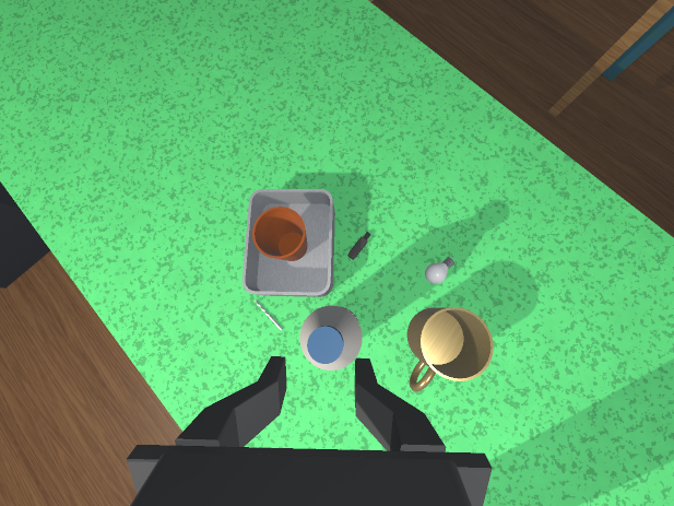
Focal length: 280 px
What is the depth value of the plug seen at 358,246?
0.442 m
What is the depth value of pixel 263,282?
0.448 m
What is the depth value of the bottle seen at 330,338?
0.232 m
What is the depth value of the bin seen at 314,257?
0.451 m
What is the depth value of the mug seen at 448,344?
0.412 m
What is the depth value of the bulb seen at 438,271?
0.408 m
Depth estimate for the cup seen at 281,234, please.
0.449 m
